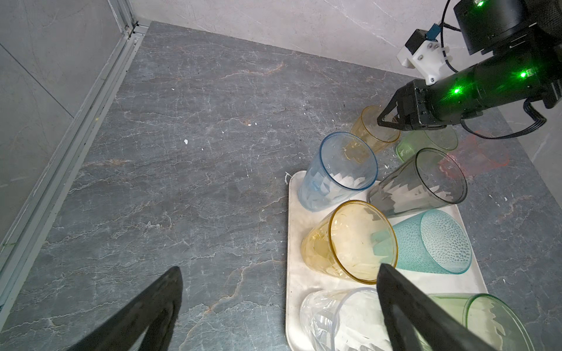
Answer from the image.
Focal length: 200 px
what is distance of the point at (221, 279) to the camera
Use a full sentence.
The distance from the camera to the point at (221, 279) comes out to 29.6 centimetres.
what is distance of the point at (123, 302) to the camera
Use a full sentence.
The distance from the camera to the point at (123, 302) comes out to 26.3 centimetres.
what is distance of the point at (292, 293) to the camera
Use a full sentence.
The distance from the camera to the point at (292, 293) comes out to 30.4 centimetres.
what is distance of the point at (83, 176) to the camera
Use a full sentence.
The distance from the camera to the point at (83, 176) comes out to 31.7 centimetres.
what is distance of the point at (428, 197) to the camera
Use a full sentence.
The distance from the camera to the point at (428, 197) comes out to 27.3 centimetres.
